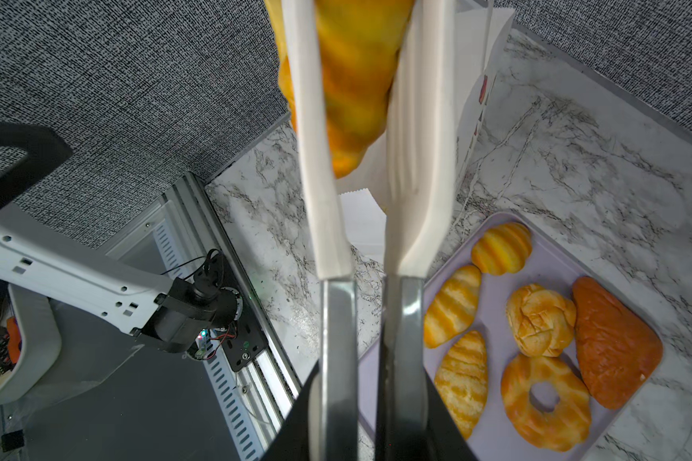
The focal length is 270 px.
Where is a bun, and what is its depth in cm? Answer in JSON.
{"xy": [619, 348], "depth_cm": 32.4}
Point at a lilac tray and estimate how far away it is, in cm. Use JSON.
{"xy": [497, 444], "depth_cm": 35.7}
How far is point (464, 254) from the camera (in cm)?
43.3
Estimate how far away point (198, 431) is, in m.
0.444
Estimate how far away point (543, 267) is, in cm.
40.4
